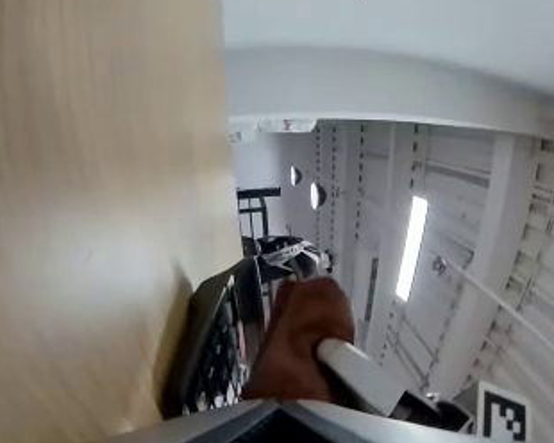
How far does the cloth at (297, 336) lie from the point of view of this shot? Reply in plain English.
=> Seen from the camera, the cloth at (297, 336) lies at a depth of 0.6 feet.
What's the 3D distance the surface at (451, 118) to the cloth at (297, 336)? Reply in plain English.
=> Taking depth into account, the surface at (451, 118) and the cloth at (297, 336) are 5.0 feet apart.
Can you measure the surface at (492, 293) to the surface at (401, 202)? Reply in plain English.
=> The surface at (401, 202) lies at a distance from the surface at (492, 293) of about 6.6 feet.
Which of the surface at (99, 159) and the surface at (492, 293) is at the front, depth-wise? Reply in plain English.
=> Between the surface at (99, 159) and the surface at (492, 293), the one that comes first in depth is the surface at (99, 159).
the depth at the surface at (451, 118)? Reply in plain English.
=> Looking through the camera, the surface at (451, 118) is about 4.1 feet away.
How far from the surface at (492, 175) is the surface at (526, 279)? Reply in plain English.
=> The direct distance between the surface at (526, 279) and the surface at (492, 175) works out to 3.1 feet.
